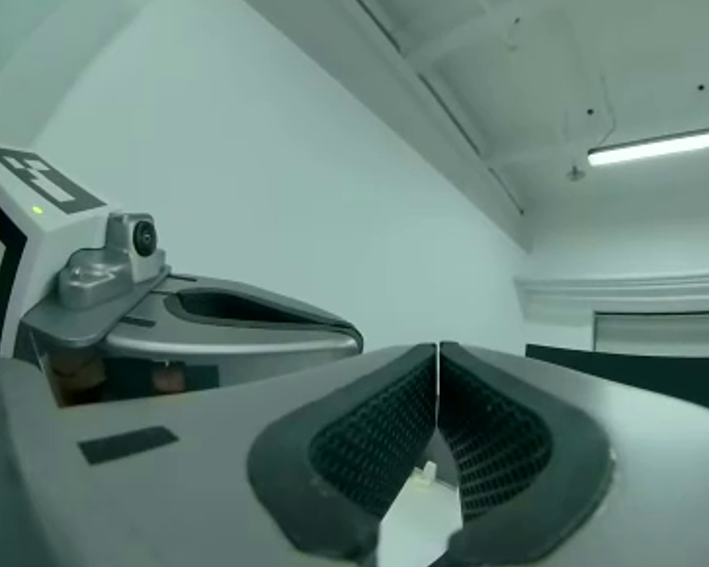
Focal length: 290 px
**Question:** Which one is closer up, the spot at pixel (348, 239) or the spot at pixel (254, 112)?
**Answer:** The spot at pixel (254, 112)

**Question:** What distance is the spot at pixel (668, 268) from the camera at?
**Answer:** 1.97 m

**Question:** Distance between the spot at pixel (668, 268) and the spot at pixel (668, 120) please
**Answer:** 1.57 m

